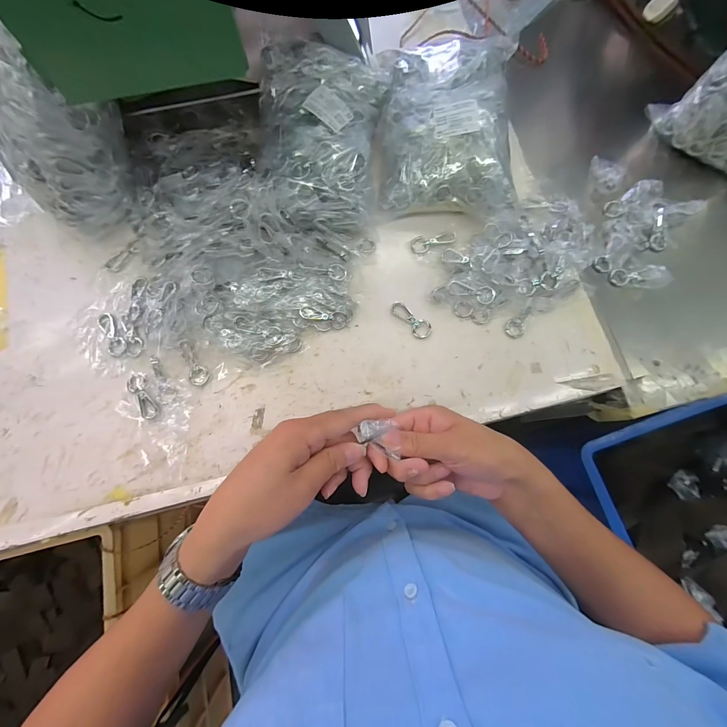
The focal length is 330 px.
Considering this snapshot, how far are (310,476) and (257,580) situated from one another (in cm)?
23.8

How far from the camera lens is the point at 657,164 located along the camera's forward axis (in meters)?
0.510

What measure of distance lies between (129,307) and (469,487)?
1.395 ft

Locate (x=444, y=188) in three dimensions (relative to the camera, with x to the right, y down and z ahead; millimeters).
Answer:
(99, -214, 401)

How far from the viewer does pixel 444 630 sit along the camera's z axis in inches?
9.05

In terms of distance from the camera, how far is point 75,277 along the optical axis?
404 millimetres

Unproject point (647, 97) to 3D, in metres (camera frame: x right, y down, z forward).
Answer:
(0.527, -0.494, 0.609)

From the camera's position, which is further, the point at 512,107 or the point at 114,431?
the point at 512,107

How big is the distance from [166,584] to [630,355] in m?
0.523

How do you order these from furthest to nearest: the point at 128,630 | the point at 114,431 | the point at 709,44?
the point at 709,44, the point at 114,431, the point at 128,630

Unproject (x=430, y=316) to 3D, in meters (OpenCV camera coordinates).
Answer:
(0.083, -0.059, 0.408)

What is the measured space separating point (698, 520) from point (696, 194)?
0.531m

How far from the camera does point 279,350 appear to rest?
38.7cm

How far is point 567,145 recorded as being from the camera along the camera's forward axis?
77.6 cm

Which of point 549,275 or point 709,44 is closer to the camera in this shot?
point 549,275

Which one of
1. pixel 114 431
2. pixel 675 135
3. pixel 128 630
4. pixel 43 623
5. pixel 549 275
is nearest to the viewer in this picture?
pixel 128 630

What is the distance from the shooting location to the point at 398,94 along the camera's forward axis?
412 millimetres

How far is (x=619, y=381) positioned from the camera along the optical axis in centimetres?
39.1

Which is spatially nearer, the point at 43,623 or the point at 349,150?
the point at 349,150

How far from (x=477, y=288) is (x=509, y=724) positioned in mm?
363

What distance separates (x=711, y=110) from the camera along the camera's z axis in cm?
41.4

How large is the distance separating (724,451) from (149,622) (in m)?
0.976

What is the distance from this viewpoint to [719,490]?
57.6cm
